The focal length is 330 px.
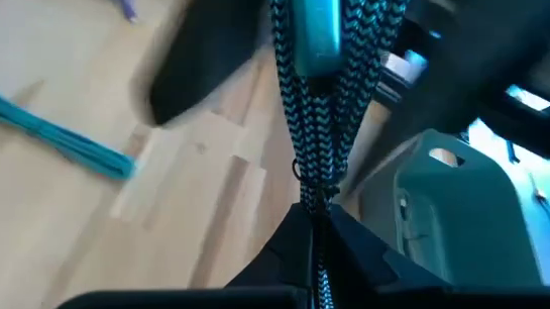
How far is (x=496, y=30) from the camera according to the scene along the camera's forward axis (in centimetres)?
7.5

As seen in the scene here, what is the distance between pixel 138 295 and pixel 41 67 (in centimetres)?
36.3

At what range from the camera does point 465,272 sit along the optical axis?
17.43 inches

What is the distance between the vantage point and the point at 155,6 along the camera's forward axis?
415 mm

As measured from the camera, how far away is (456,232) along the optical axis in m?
0.469

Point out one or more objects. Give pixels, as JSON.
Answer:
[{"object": "cable", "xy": [319, 110]}]

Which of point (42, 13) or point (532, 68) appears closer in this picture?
point (532, 68)

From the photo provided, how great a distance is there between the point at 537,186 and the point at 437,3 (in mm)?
3389

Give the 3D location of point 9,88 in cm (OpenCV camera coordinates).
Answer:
(-23.4, -5.8, 29.8)

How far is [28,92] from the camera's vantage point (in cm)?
30.3

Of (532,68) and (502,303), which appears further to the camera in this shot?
(532,68)

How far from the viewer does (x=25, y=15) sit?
0.332 m

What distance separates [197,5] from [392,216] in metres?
0.353

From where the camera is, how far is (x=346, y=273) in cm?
7.2

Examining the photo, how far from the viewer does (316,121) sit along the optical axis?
81mm

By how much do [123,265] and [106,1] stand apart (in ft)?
0.965

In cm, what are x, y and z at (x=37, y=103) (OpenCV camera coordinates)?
(-21.3, -4.6, 30.3)

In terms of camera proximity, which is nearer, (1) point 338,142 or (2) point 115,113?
(1) point 338,142
